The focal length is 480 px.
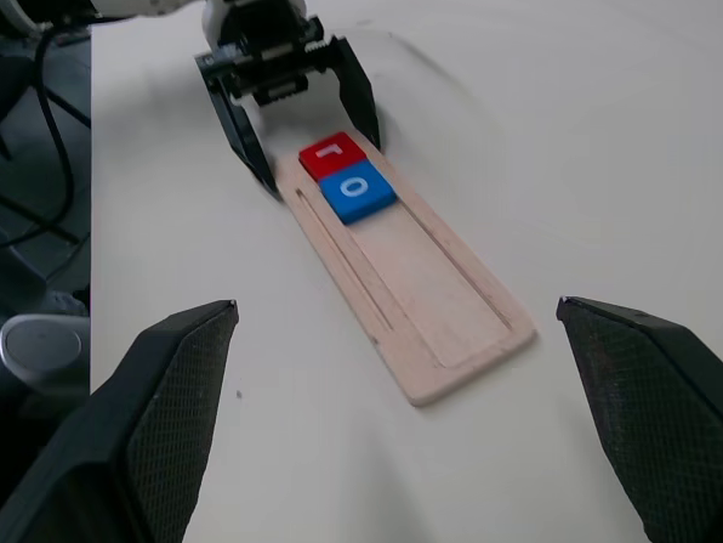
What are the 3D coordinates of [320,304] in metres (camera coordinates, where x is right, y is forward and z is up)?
(-0.020, 0.233, -0.016)

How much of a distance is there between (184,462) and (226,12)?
0.879 ft

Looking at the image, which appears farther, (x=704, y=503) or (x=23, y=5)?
(x=23, y=5)

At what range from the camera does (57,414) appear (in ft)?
1.28

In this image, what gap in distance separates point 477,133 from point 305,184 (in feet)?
0.36

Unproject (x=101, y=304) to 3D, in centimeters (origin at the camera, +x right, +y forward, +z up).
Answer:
(-15.1, 27.3, -1.9)

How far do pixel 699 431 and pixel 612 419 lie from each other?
2.2 cm

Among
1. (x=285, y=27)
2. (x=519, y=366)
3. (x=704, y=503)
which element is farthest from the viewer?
(x=285, y=27)

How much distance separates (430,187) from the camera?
27.1 centimetres

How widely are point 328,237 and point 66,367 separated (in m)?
0.27

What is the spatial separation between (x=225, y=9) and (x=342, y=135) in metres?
0.10

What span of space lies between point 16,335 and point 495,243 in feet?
1.21

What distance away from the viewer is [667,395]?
7.0cm

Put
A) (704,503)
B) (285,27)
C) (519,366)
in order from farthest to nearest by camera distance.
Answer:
(285,27), (519,366), (704,503)

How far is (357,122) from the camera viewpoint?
1.000 ft

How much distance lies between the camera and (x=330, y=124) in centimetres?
32.0

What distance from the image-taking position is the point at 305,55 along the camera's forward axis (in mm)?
291

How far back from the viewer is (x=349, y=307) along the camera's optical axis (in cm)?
23.0

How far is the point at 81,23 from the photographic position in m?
0.31

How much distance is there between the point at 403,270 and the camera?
236 millimetres

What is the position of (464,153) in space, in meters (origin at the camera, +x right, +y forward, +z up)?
(0.060, 0.283, 0.069)

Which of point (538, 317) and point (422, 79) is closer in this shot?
point (538, 317)
